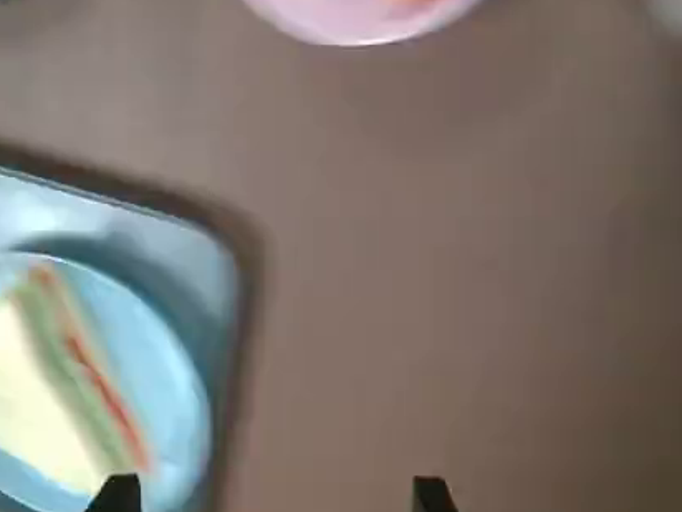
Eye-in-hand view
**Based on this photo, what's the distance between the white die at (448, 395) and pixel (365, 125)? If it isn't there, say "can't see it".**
can't see it

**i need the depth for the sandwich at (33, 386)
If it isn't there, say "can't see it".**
12.5in.

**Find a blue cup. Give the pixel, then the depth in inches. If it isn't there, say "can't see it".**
can't see it

